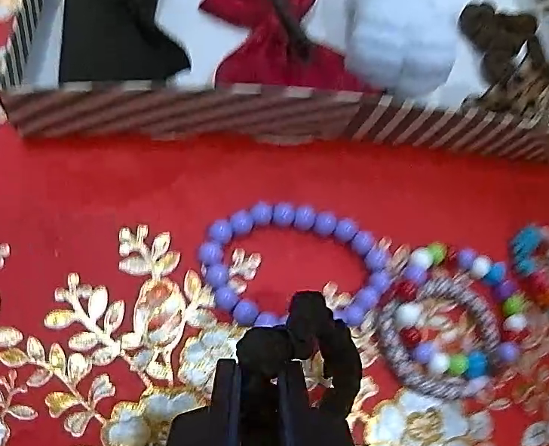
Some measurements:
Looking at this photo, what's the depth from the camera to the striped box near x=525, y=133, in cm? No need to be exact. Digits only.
21

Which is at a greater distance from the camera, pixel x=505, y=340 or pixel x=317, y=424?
pixel x=505, y=340

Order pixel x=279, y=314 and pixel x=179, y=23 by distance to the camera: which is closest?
pixel x=279, y=314

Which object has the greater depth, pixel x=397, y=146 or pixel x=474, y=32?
pixel x=474, y=32

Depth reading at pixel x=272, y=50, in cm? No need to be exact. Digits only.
21

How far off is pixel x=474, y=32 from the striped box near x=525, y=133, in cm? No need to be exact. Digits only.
9

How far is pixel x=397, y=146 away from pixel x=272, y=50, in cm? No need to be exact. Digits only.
8

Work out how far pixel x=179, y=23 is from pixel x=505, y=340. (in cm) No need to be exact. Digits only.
22

